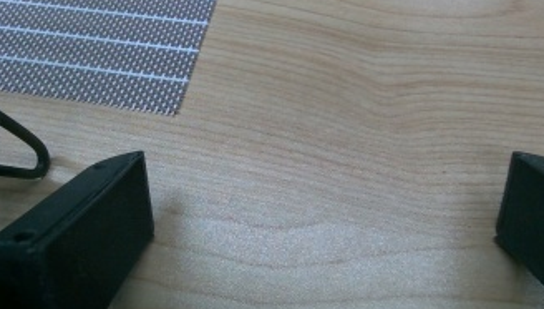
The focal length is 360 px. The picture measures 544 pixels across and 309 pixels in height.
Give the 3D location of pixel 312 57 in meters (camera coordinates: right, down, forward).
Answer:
(0.014, -0.033, 0.121)

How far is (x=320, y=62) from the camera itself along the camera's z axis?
0.120m

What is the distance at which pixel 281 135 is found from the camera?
110mm

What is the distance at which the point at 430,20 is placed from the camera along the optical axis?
0.126 m

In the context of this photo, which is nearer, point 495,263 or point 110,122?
point 495,263

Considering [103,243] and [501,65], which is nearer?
[103,243]

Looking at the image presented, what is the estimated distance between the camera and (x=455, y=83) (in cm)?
11.4

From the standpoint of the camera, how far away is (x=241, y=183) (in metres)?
0.104

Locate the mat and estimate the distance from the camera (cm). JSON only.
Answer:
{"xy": [67, 9], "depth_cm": 13.5}

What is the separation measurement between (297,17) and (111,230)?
0.096m

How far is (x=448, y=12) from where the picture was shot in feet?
0.417

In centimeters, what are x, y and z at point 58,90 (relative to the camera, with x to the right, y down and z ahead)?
(-6.9, -2.1, 12.0)

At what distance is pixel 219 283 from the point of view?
0.093 meters

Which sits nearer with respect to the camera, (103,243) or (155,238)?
(103,243)

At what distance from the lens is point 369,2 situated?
0.131 meters

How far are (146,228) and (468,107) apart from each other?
3.99 inches

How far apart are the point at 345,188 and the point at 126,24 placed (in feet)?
0.318

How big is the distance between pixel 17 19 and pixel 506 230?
6.77 inches
